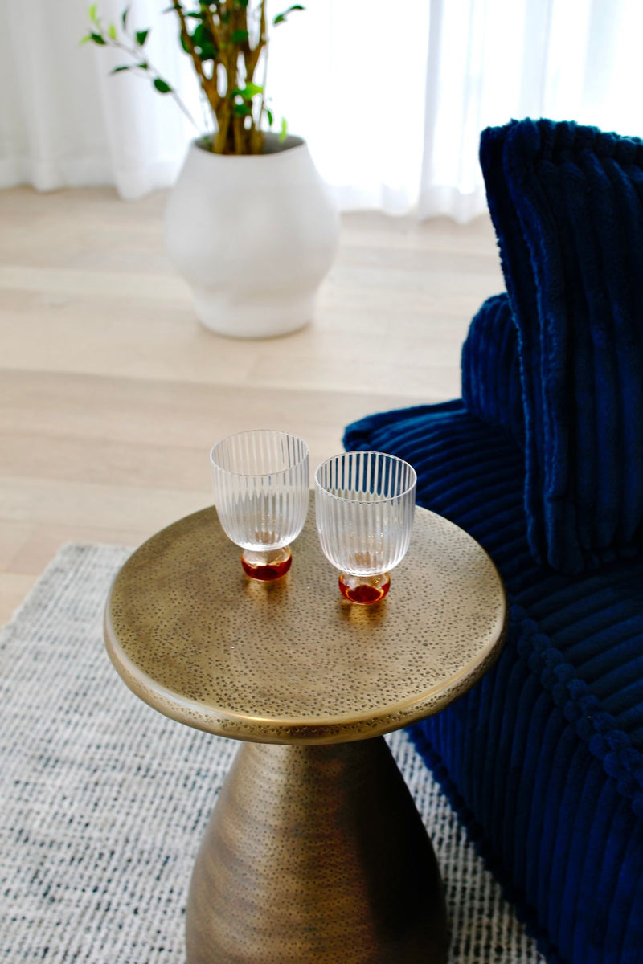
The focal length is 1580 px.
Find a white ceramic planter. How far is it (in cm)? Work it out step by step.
Pixel: (251, 237)
Edges: (257, 337), (265, 135)
Size in pixels = √((265 - 257)² + (337 - 135)²) = 202 px
Real size ≈ 35.6 cm
Distance = focal length × real size / size in pixels = 1580 × 35.6 / 202 = 278.5 cm
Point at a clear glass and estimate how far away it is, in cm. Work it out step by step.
Pixel: (366, 517)
Edges: (363, 601), (366, 452)
Size in pixels = √((366 - 363)² + (601 - 452)²) = 149 px
Real size ≈ 13.5 cm
Distance = focal length × real size / size in pixels = 1580 × 13.5 / 149 = 143.2 cm
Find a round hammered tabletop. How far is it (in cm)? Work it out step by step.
Pixel: (302, 635)
Edges: (105, 635), (504, 630)
Size in pixels = √((504 - 105)² + (635 - 630)²) = 399 px
Real size ≈ 35.4 cm
Distance = focal length × real size / size in pixels = 1580 × 35.4 / 399 = 140.2 cm
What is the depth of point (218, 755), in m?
1.867
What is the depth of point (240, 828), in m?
1.484
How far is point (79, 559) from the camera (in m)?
2.203
